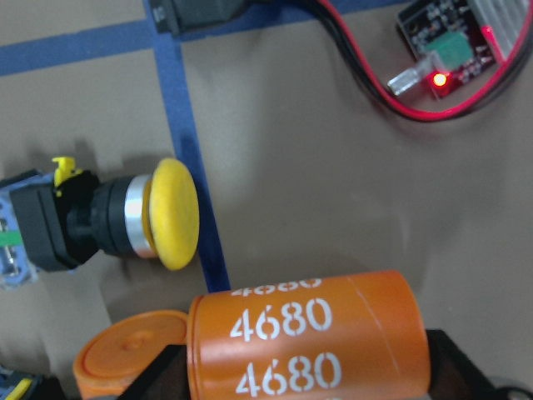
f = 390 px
Prompt: In the hand cam, gripper up or down to aim squarely at the smooth orange plastic cylinder @ column 343, row 337?
Response: up

Prompt: Looking at the image, how far left or right of the fingertips is the smooth orange plastic cylinder @ column 343, row 337?
Response: 10 millimetres to the right

